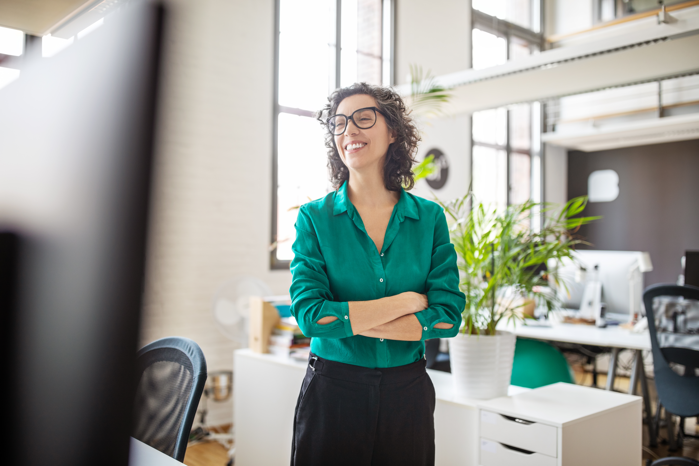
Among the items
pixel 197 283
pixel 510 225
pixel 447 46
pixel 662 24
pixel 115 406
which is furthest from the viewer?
pixel 447 46

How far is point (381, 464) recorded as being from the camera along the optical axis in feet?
4.40

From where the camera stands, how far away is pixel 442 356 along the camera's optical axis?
3916mm

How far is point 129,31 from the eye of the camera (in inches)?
127

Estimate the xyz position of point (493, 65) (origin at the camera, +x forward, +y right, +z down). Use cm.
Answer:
(453, 123, -143)

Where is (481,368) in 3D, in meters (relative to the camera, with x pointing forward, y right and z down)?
(2.05, 0.51, 0.53)

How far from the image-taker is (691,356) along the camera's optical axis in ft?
9.10

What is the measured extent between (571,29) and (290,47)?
5085 mm

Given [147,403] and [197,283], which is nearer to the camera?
[147,403]

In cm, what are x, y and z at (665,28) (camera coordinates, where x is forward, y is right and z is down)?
(304, 181, -118)

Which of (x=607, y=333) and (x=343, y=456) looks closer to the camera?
(x=343, y=456)

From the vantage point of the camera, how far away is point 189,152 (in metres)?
3.88

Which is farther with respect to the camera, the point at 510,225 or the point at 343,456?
the point at 510,225

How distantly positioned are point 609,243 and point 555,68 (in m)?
4.63

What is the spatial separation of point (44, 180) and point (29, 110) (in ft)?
1.32

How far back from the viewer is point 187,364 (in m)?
1.36

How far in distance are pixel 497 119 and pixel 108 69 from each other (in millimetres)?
5354

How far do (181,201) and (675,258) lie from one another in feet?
20.5

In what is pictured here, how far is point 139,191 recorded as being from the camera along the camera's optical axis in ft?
9.57

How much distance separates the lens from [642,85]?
6.71 metres

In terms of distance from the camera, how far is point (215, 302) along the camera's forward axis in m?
3.48

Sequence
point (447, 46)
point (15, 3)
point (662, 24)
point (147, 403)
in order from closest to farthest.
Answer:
point (15, 3) < point (147, 403) < point (662, 24) < point (447, 46)

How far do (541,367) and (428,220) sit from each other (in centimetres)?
220
